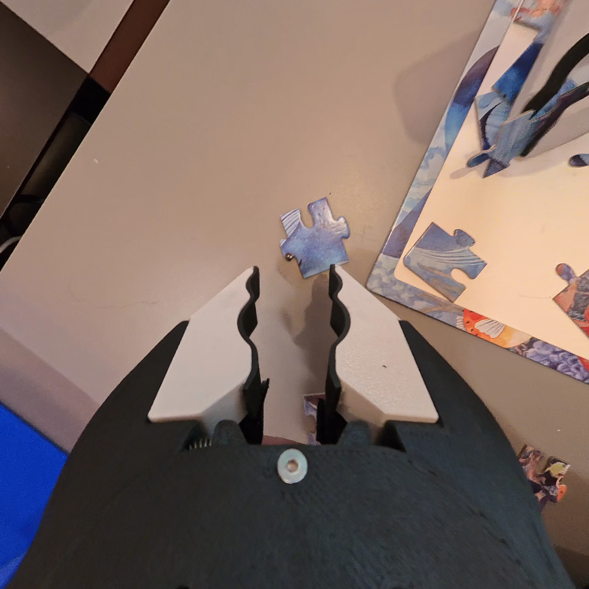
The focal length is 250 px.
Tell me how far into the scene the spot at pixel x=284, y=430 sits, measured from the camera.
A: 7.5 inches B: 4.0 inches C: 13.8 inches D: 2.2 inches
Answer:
A
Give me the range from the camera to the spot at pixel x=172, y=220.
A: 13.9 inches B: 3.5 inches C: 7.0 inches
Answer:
C
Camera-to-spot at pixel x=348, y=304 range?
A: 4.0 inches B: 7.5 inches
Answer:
A
